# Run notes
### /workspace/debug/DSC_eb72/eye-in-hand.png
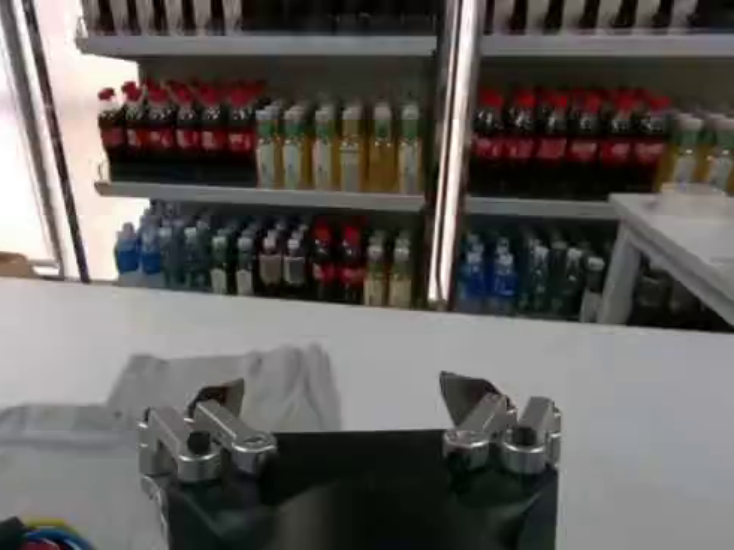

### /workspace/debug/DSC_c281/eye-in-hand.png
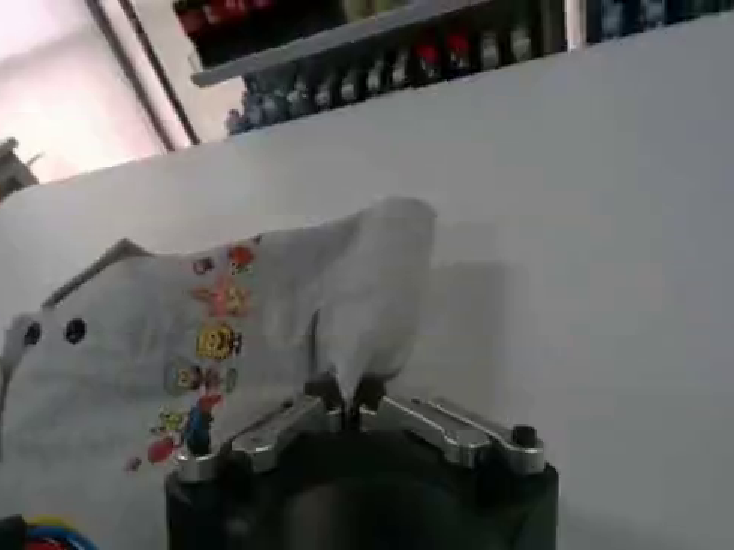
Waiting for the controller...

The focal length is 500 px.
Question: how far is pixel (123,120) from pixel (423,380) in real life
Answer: 2.39m

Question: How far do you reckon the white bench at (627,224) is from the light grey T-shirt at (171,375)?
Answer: 0.26m

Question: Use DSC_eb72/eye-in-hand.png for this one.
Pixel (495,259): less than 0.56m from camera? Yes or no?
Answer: no

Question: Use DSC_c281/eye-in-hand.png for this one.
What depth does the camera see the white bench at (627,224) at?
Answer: 0.27m

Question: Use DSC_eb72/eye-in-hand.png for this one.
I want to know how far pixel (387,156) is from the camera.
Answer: 1.22m

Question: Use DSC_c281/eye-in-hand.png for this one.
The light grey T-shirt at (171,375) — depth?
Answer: 0.27m

